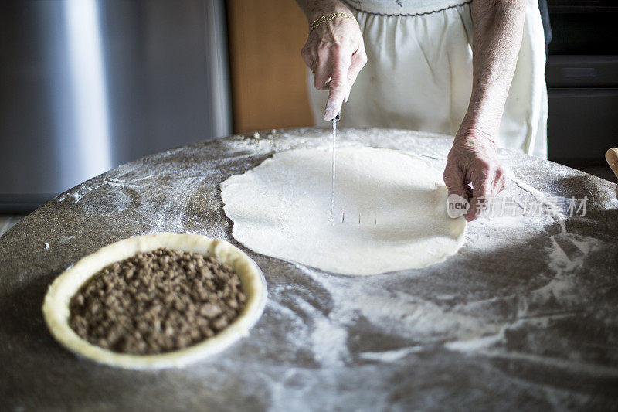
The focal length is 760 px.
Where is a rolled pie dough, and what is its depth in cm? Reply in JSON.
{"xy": [362, 209], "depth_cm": 96.8}
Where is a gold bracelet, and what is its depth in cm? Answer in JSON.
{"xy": [329, 18], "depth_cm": 108.5}
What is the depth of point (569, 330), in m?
0.741
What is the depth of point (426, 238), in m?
0.890
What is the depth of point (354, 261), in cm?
85.4
